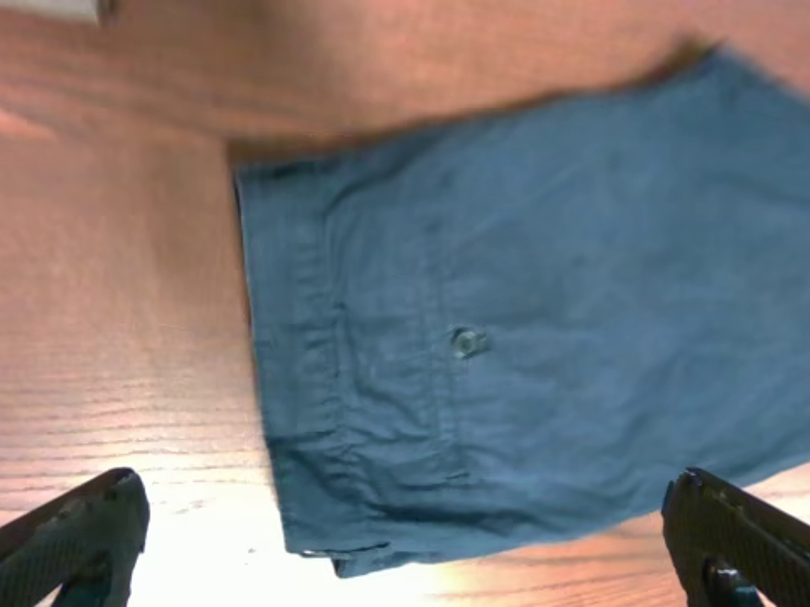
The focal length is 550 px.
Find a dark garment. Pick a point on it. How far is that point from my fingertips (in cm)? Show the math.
Where the fingertips would meet: pixel (403, 497), depth ~ 9.5 cm
Dark garment: pixel (567, 292), depth ~ 32.8 cm
Ahead = object depth - fingertip depth = 32.8 - 9.5 = 23.3 cm
Right of the fingertips ~ 9.6 cm
Down from the fingertips ~ -4.1 cm
Distance = sqrt(ahead**2 + right**2 + down**2) = sqrt(23.3**2 + 9.6**2 + (-4.1)**2) = 25.5 cm
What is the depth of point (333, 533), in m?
0.26
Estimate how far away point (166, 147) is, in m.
0.28
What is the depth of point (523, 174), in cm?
32.7
